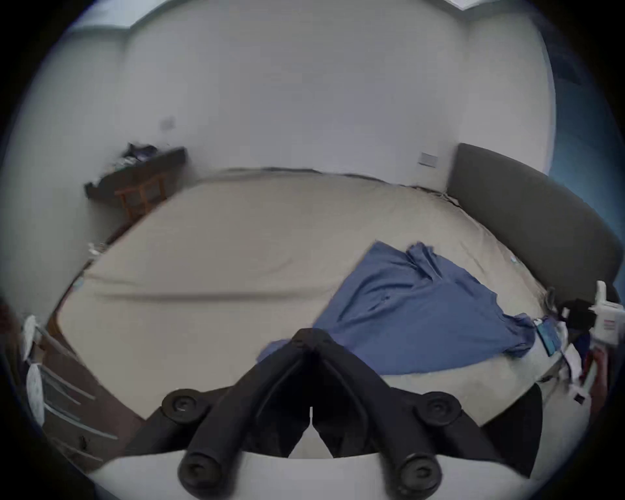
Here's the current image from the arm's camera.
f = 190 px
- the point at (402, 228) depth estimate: 0.76 m
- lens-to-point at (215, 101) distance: 0.95 m
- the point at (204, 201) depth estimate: 0.87 m
